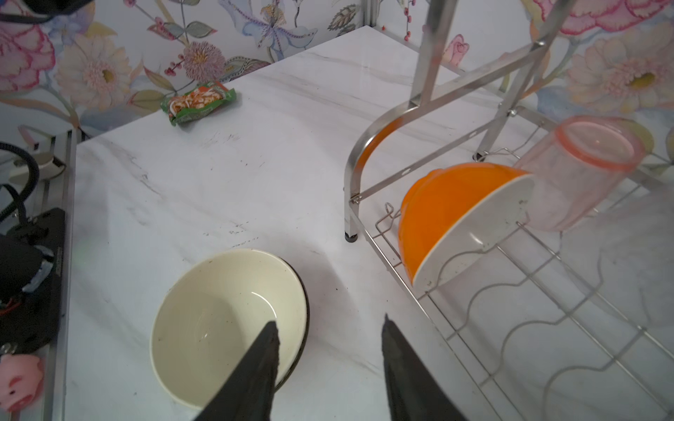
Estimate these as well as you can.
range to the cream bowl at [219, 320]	23 centimetres
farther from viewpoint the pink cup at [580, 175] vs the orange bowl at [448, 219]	The pink cup
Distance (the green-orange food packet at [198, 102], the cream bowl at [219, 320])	38 centimetres
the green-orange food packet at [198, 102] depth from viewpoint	45 centimetres
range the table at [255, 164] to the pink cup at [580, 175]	38 centimetres
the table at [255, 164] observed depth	39 centimetres
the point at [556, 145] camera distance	19 centimetres
